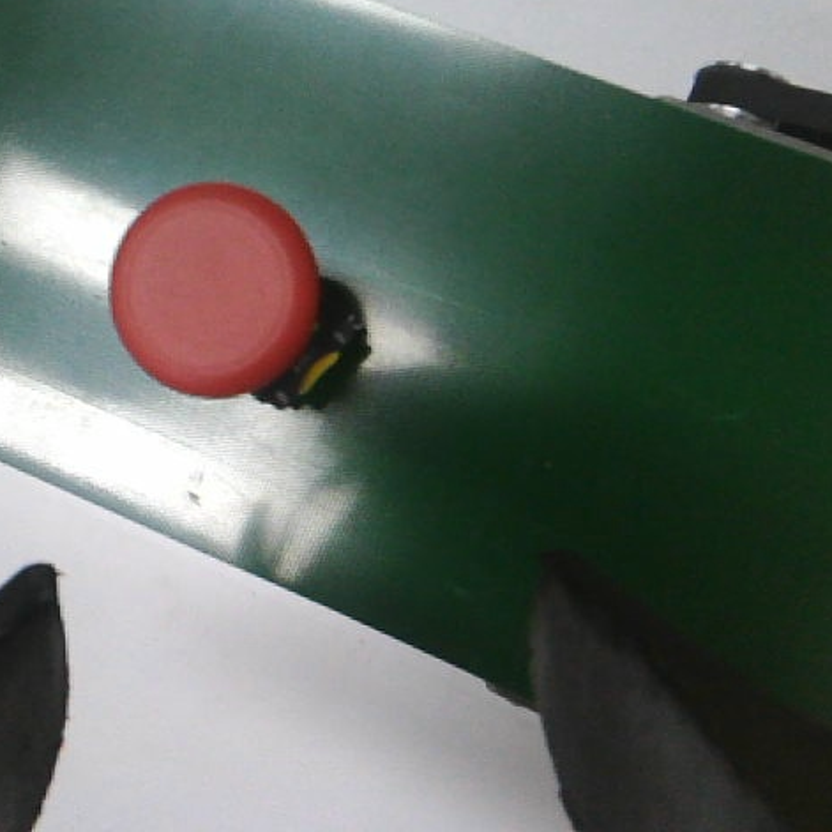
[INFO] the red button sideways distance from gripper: 16 millimeters left.
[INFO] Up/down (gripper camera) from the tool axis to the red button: Up.
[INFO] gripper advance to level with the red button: 43 millimeters.
